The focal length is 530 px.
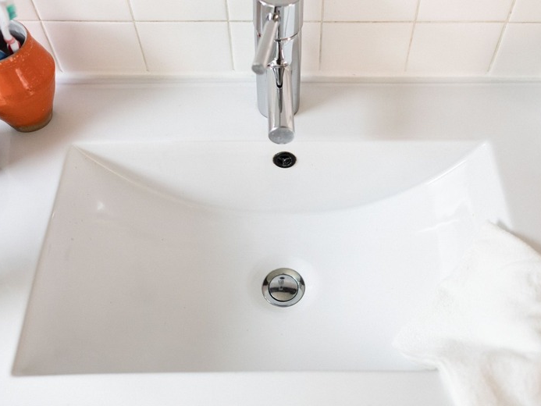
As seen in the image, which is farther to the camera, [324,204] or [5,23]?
[324,204]

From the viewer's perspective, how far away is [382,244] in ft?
2.35

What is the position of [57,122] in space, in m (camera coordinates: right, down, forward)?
(-0.30, -0.11, 0.75)

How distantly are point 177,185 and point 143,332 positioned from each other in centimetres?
21

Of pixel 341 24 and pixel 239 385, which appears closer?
pixel 239 385

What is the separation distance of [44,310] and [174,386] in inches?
7.2

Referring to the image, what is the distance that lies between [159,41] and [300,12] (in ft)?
0.83

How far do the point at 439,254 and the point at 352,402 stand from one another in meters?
0.25

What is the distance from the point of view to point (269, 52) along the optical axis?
502 mm

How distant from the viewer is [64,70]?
796mm

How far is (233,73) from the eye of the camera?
0.78 meters

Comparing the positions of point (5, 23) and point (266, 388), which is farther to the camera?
point (5, 23)

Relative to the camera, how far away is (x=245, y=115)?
0.74 metres

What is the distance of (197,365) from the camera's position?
2.08 ft

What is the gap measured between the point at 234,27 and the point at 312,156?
0.21 m

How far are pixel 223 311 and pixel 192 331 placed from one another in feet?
0.17

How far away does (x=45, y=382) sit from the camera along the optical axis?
0.51m

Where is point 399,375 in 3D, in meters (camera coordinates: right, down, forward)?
(0.12, 0.17, 0.50)

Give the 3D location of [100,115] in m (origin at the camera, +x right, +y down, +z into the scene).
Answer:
(-0.24, -0.12, 0.75)

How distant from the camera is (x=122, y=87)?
79 cm

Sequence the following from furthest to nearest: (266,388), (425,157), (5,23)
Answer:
(425,157), (5,23), (266,388)

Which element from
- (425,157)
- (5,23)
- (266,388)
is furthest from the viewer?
(425,157)

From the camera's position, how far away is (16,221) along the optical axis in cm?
64
